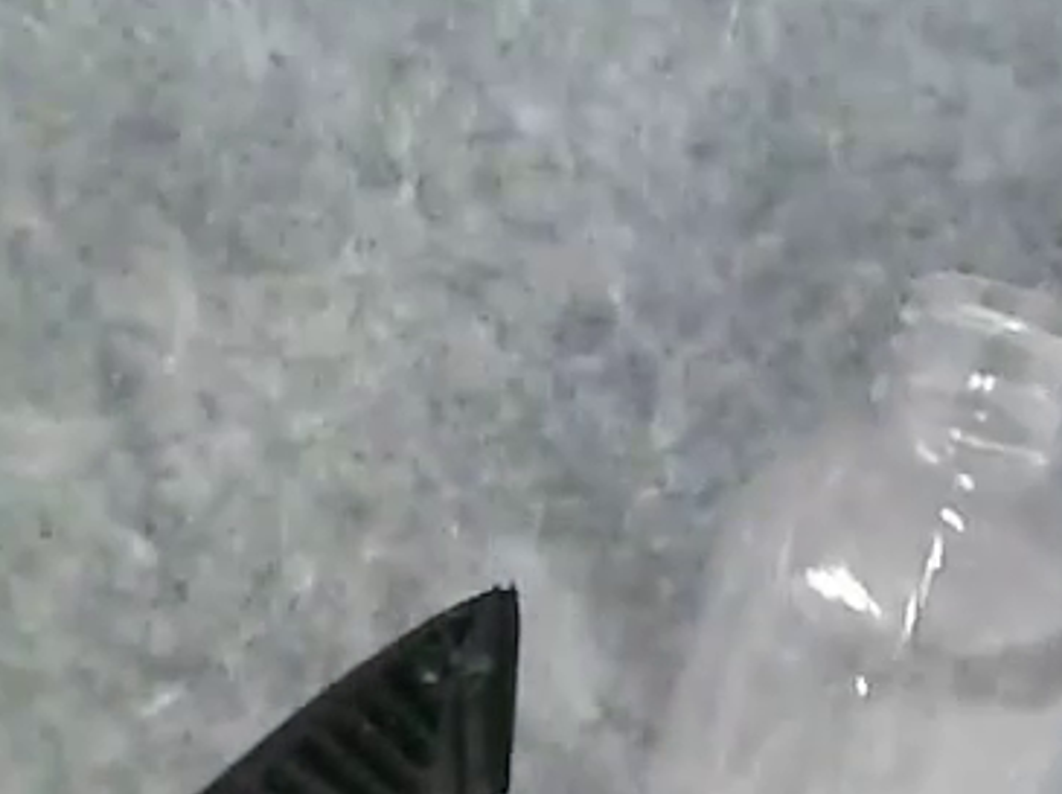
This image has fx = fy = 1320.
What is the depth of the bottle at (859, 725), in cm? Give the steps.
Actual span ≈ 5.3 cm
Opposite edges: (685, 673), (1053, 784)
Span in pixels = √((1053 − 685)² + (784 − 673)²) = 384 px
Depth = focal length × actual span ÷ span in pixels = 1320 × 5.3 ÷ 384 = 18.2 cm
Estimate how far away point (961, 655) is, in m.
0.168
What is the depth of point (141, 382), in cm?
15.0
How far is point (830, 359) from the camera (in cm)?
15.2
